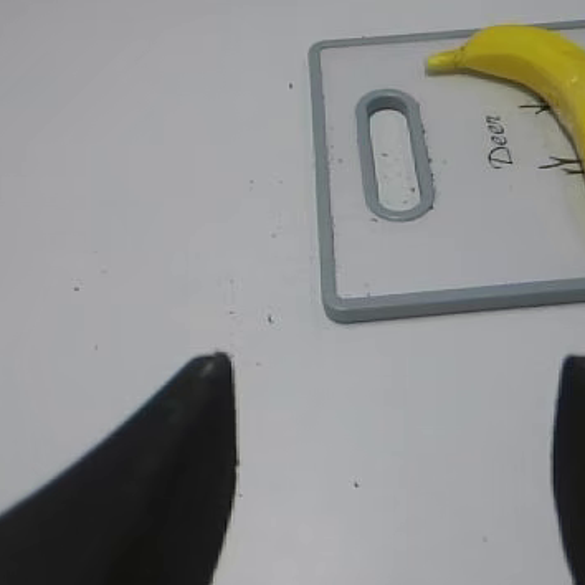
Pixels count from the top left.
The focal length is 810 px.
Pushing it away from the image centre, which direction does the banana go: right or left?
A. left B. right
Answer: B
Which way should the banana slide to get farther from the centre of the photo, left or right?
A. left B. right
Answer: B
